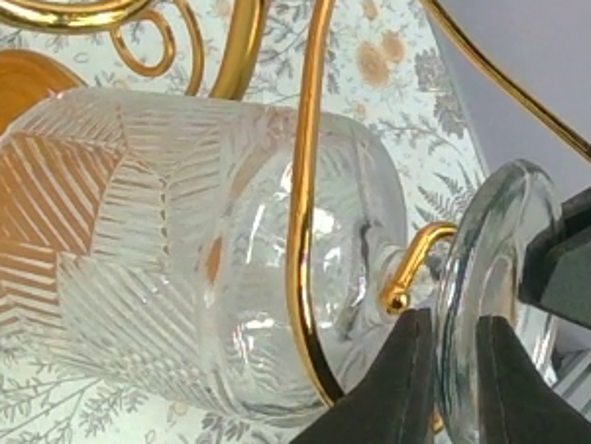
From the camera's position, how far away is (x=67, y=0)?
21.02 inches

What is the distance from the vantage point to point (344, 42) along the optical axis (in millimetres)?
707

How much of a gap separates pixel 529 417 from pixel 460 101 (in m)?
0.744

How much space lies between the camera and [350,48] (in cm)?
71.1

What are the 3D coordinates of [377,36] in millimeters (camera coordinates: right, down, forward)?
(74, -163, 741)

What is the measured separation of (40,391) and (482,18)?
0.580 m

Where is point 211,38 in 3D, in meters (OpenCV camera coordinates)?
(-0.054, -0.126, 0.605)

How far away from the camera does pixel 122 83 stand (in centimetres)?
54.7

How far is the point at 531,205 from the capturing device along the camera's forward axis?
17.2 cm

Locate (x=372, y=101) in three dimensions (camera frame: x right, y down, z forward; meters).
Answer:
(0.066, -0.102, 0.714)

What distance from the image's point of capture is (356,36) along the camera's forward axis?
72.0cm

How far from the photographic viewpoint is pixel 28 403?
45.9 cm

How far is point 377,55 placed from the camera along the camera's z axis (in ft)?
2.411

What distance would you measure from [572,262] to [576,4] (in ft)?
2.247

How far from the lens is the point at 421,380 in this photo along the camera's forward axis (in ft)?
0.354

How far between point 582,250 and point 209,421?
394 millimetres

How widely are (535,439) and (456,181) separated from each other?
701 millimetres
